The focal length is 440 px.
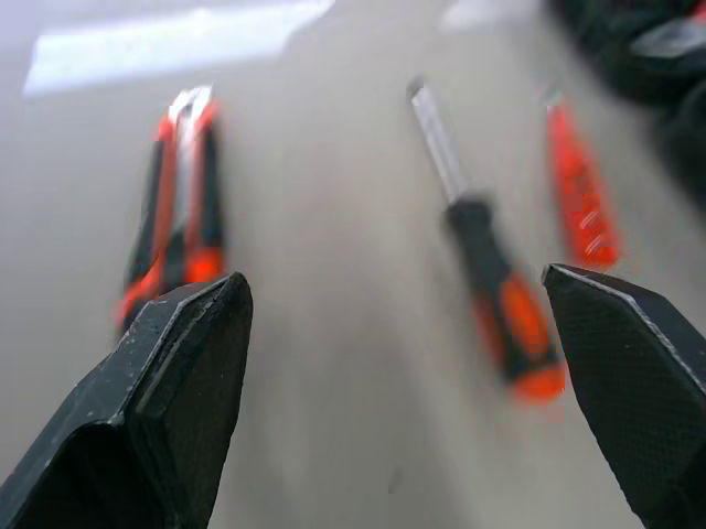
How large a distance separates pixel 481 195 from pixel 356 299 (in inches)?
3.22

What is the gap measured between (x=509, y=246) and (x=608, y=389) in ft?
0.423

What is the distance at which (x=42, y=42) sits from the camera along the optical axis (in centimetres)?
29.3

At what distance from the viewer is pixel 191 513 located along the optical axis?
0.065m

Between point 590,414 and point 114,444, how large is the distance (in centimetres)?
8.1

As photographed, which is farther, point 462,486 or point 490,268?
point 490,268

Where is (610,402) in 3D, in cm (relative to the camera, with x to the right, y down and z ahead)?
(4.5, 2.4, 7.6)

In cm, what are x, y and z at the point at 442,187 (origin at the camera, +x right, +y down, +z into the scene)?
(4.4, -3.8, 21.6)

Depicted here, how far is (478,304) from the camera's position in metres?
0.186

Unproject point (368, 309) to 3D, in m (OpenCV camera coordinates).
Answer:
(0.007, 0.019, 0.186)

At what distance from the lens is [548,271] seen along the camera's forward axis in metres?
0.099

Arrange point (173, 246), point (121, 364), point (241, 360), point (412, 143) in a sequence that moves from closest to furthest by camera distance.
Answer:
point (121, 364) → point (241, 360) → point (173, 246) → point (412, 143)

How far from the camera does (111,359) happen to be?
0.062 m

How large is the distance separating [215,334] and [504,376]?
130 millimetres

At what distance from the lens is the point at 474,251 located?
19.7 cm

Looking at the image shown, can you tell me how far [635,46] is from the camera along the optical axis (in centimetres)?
24.2

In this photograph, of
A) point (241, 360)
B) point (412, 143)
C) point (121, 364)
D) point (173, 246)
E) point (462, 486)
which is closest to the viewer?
point (121, 364)

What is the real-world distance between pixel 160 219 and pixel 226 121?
7.3 centimetres

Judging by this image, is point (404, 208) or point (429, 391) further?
point (404, 208)

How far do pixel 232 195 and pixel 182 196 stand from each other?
2.3 cm

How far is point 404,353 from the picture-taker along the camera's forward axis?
177 mm

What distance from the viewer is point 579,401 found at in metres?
0.087

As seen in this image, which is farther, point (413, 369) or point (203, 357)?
point (413, 369)
